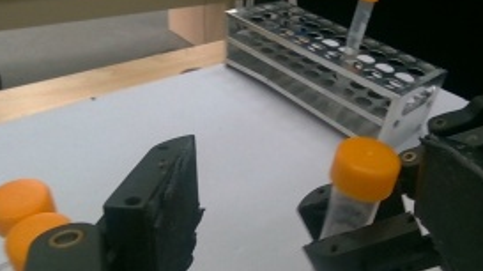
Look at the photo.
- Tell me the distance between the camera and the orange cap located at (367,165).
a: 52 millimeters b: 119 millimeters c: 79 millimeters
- b
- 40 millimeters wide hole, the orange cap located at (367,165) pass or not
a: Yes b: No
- a
